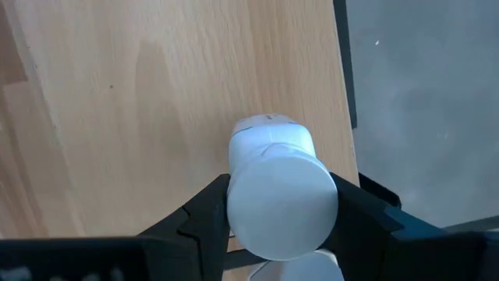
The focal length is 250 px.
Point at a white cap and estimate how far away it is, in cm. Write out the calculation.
Position in the image: (281, 193)
Opposite edges: (235, 236), (328, 173)
Span in the image = sqrt((328 - 235)^2 + (236 - 173)^2) = 112 px
True span ≈ 3.7 cm
Distance = focal length * true span / span in the image = 250 * 3.7 / 112 = 8.3 cm
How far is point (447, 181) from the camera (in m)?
1.28
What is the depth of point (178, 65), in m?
0.17
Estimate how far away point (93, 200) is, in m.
0.17
